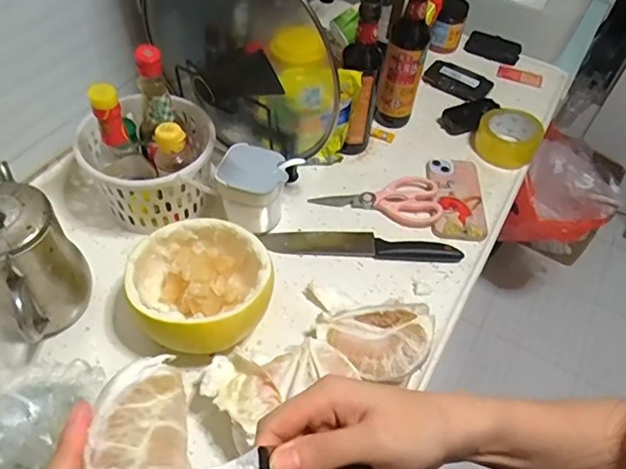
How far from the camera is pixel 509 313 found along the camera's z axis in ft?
5.266

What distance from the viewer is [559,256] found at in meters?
1.729

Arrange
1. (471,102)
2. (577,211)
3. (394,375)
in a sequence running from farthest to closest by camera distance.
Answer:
(577,211), (471,102), (394,375)

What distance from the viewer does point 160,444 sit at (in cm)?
23.9

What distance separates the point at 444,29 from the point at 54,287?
0.839 m

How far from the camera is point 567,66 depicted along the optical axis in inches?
62.42

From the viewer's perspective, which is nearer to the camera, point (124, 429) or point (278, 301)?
point (124, 429)

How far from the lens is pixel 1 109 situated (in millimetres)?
699

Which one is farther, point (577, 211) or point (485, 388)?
point (485, 388)

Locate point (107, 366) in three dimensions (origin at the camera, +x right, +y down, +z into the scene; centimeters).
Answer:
(-23.9, 15.3, 59.6)

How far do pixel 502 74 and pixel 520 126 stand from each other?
180mm

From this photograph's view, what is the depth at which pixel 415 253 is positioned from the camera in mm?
720

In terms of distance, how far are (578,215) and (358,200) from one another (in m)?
0.714

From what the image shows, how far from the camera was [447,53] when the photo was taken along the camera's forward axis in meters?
1.038

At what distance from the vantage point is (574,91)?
5.824ft

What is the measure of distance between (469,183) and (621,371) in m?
1.113

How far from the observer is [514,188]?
32.11 inches

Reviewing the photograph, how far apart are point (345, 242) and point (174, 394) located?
1.647 ft

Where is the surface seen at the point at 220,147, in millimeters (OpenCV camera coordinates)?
(-144, -135, 799)

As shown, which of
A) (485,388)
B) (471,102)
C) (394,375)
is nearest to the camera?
(394,375)

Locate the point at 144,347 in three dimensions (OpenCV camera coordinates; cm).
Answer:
(-20.5, 13.7, 62.5)

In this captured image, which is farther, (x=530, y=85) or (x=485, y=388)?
(x=485, y=388)

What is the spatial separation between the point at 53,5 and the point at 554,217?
1.123 metres
